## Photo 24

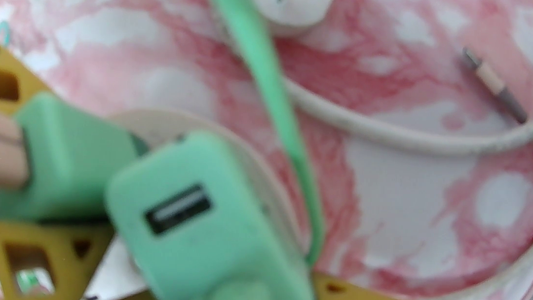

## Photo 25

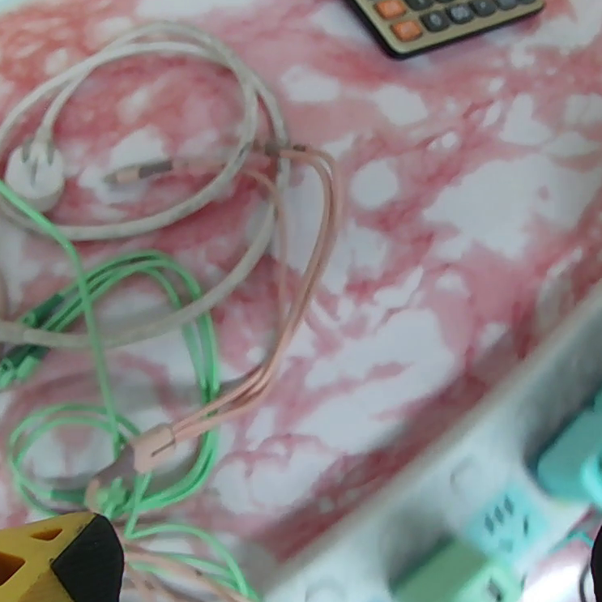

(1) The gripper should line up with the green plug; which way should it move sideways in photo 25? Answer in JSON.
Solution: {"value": "right"}
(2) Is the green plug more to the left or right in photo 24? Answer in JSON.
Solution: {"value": "left"}
